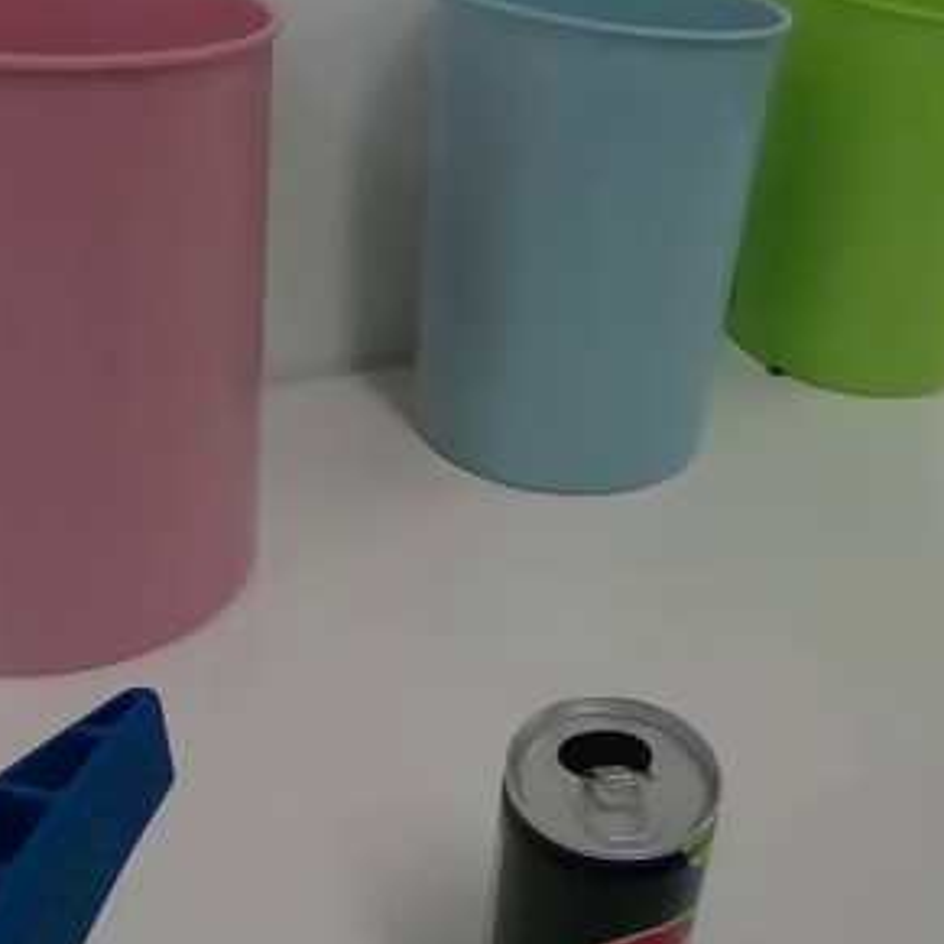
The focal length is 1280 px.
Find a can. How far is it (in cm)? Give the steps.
Location: (605, 845)
Edge pixels: (491, 903), (690, 934)
Apparent size = sqrt((690 - 491)**2 + (934 - 903)**2) = 201 px
Actual size ~ 4.8 cm
Distance = focal length * actual size / apparent size = 1280 * 4.8 / 201 = 30.6 cm
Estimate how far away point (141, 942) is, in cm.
36.4
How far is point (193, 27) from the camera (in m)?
0.496
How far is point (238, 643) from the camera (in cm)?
48.6
